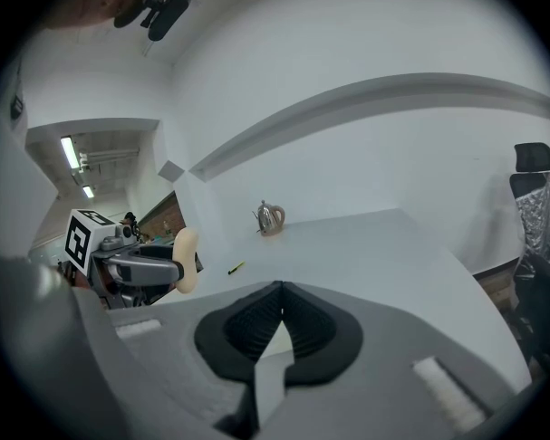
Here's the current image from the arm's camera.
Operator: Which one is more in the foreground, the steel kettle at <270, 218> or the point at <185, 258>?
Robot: the point at <185, 258>
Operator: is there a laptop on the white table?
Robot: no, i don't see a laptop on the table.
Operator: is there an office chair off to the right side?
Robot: yes, there is
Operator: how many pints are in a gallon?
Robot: there are 8 pints in a gallon.
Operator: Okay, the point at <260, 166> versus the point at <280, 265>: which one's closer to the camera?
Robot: the point at <280, 265>
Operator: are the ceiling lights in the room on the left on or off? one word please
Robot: on
